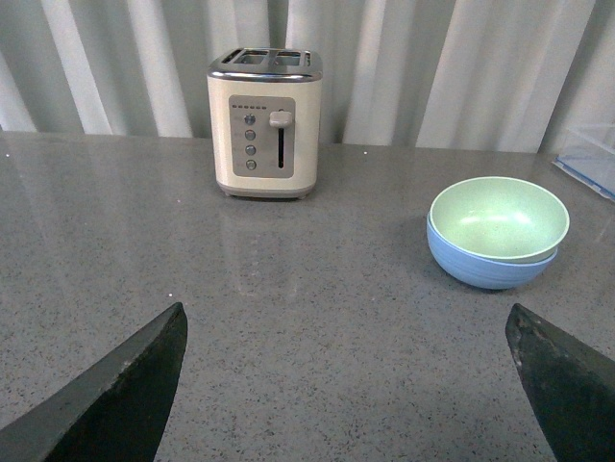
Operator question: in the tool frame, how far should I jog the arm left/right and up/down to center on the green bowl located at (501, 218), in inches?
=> right 8.8 inches, then down 5.5 inches
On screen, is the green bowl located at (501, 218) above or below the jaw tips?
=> above
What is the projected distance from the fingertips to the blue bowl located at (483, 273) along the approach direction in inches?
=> 8.9 inches
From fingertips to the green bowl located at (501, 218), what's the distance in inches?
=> 16.6 inches
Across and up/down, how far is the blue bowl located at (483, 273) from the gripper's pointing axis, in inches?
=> right 6.4 inches, then down 5.8 inches
